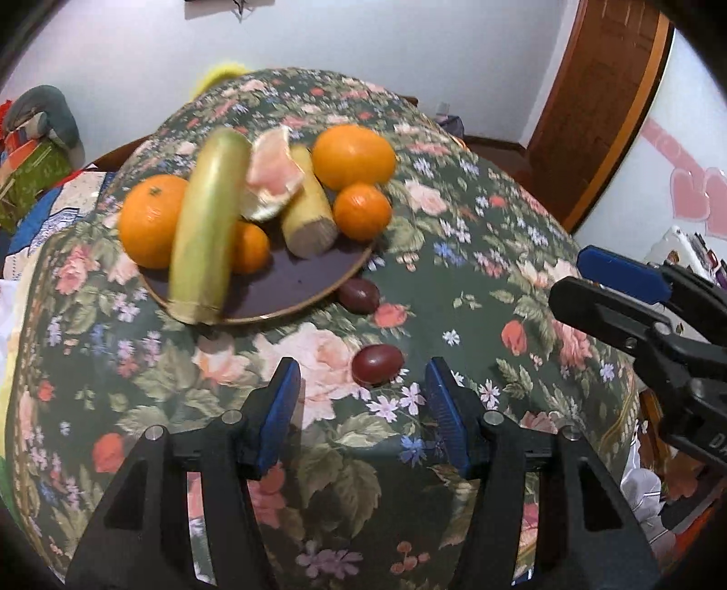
**Question:** Relative to the camera, is the long green stalk seen at (x=207, y=227) farther off than the plate seen at (x=291, y=291)?
[a] Yes
[b] No
**Answer:** [b]

**Question:** From the camera, how far is the worktop seen at (x=477, y=254)?
[a] 20.7 centimetres
[b] 12.9 centimetres
[c] 8.1 centimetres
**Answer:** [a]

**Question:** What's the range from the camera to the point at (x=585, y=356)?
[a] 27.3 centimetres
[b] 18.0 centimetres
**Answer:** [b]

**Question:** Tell me if the point at (x=566, y=339) is nearer to the camera than 10 centimetres.
[a] No
[b] Yes
**Answer:** [a]

**Question:** Is the point at (x=305, y=502) more distant from the camera than 6 centimetres?
[a] No
[b] Yes
**Answer:** [b]

**Question:** What distance separates the pink peeled segment seen at (x=273, y=177) from the yellowish stalk seen at (x=309, y=213)?
[a] 7.1 centimetres
[b] 12.4 centimetres
[c] 4.1 centimetres
[d] 2.4 centimetres
**Answer:** [c]

